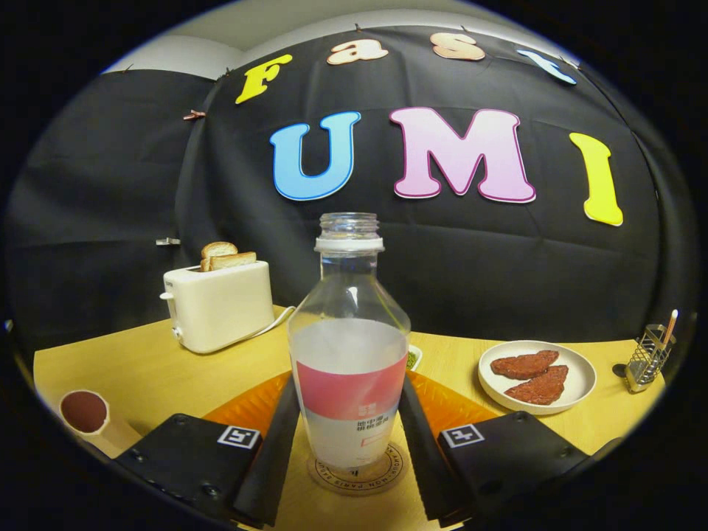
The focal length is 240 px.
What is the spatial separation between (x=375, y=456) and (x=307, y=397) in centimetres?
8.2

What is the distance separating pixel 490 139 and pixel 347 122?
0.37 metres

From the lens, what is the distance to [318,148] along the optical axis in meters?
0.60

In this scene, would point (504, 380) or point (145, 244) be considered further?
point (145, 244)

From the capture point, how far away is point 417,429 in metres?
0.08

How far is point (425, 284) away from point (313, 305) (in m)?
0.46

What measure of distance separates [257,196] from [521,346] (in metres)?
0.84

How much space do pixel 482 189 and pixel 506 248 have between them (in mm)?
154

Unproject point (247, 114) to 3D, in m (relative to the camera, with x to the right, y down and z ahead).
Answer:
(-0.423, -0.701, 0.717)

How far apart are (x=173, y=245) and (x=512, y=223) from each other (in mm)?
1209

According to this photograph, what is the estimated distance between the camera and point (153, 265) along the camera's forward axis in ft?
2.51

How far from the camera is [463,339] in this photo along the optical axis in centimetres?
39.9

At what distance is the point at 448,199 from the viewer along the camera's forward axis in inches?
18.91

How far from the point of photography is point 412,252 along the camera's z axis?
53.2cm

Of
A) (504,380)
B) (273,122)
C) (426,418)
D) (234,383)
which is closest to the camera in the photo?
(426,418)

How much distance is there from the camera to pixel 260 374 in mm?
319

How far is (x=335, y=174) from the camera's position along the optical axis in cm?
59.0

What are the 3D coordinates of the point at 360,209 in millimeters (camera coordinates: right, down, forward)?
(15, -155, 574)

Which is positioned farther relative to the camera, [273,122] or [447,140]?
[273,122]

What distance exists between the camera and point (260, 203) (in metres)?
0.72

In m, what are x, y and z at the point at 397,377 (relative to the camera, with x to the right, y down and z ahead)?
(0.021, 0.061, 0.104)

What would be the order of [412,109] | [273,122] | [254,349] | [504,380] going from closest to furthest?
[504,380] < [254,349] < [412,109] < [273,122]
